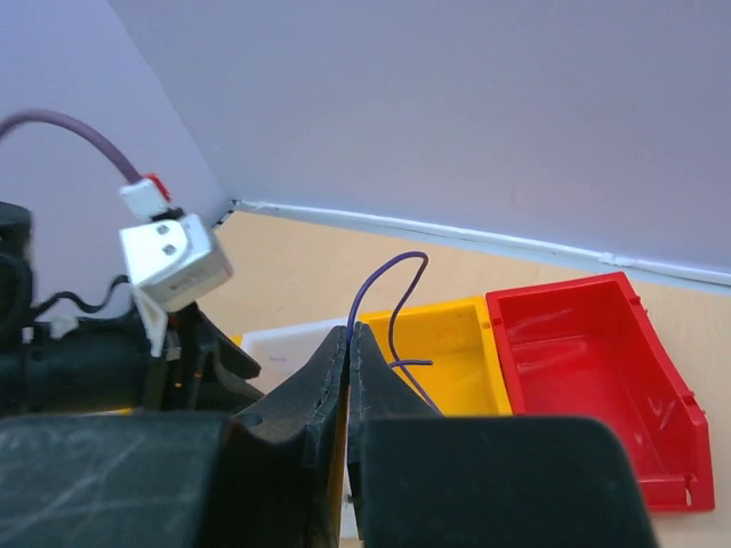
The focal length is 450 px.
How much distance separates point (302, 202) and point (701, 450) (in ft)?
1.95

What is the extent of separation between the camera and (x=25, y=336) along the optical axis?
24.2 cm

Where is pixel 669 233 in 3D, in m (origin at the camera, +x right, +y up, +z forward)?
(0.306, 0.044, 0.452)

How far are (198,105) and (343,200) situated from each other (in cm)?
26.3

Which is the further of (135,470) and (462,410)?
(462,410)

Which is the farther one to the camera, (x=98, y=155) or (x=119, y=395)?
(x=98, y=155)

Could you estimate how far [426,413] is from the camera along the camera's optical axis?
0.246 feet

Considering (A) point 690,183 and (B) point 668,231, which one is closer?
(A) point 690,183

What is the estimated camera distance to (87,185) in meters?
0.61

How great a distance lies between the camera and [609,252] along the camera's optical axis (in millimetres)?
506

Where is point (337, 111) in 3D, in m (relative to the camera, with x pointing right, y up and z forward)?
(-0.037, 0.204, 0.552)

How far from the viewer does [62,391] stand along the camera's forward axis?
24.7 centimetres

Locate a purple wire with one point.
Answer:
[377, 274]

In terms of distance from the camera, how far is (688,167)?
1.302ft

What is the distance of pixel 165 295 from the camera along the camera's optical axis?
235mm

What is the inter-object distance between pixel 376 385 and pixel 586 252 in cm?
49.4

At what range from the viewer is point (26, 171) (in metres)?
0.55

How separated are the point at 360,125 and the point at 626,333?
370mm
